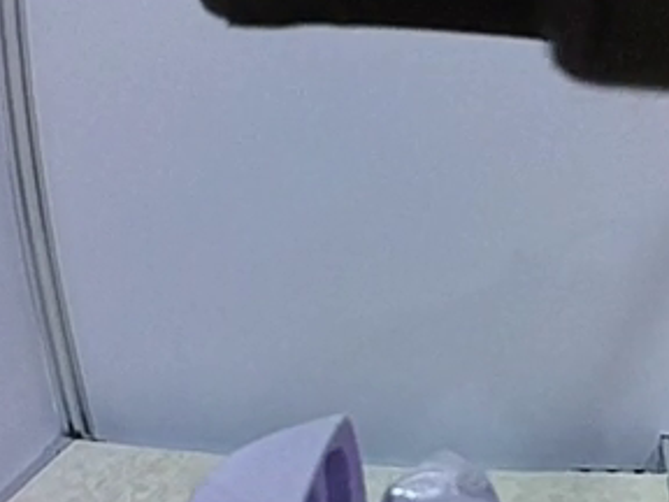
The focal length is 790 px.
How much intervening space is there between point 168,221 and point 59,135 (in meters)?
0.176

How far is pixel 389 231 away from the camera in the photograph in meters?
0.818

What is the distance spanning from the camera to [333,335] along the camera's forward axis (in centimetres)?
86.9

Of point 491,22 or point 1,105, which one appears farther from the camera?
point 1,105

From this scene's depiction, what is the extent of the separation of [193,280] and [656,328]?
513mm

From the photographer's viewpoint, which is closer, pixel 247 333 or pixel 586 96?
pixel 586 96

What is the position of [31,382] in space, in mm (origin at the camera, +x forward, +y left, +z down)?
(941, 384, 159)

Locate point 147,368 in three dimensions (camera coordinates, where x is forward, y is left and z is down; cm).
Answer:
(95.8, 23.3, 14.2)

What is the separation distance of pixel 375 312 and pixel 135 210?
0.303m

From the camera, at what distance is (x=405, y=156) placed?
2.600 ft

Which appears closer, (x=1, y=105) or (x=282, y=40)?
(x=282, y=40)

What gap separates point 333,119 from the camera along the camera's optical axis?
31.66 inches

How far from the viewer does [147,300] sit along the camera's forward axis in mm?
931

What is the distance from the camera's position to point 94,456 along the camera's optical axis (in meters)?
0.895

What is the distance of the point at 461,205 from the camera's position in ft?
2.589

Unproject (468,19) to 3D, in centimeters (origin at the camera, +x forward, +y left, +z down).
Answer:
(9.7, -1.6, -3.0)

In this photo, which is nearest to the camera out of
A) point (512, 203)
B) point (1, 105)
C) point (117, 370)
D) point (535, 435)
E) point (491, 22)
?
point (491, 22)

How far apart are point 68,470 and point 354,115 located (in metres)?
0.517

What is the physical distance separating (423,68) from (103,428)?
622 mm

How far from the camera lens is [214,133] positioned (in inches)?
33.38

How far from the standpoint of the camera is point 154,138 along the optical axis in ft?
2.859

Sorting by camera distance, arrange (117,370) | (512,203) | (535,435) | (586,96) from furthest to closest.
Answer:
(117,370)
(535,435)
(512,203)
(586,96)

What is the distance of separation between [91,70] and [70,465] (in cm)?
45.6
